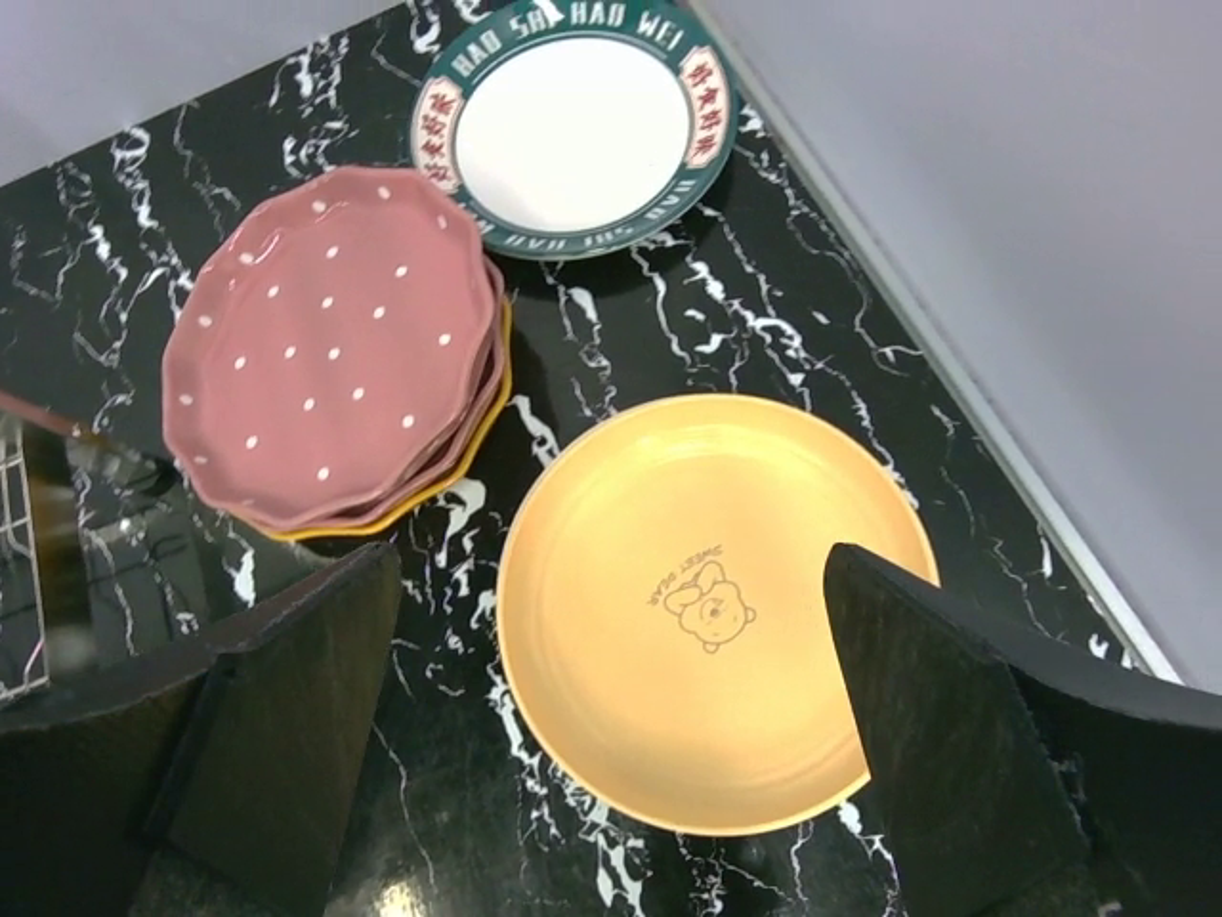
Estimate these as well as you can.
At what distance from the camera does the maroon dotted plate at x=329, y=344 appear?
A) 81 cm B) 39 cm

B) 39 cm

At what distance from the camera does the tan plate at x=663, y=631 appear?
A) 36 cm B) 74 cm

A) 36 cm

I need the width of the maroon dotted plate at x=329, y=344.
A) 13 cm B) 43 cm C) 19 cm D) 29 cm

C) 19 cm

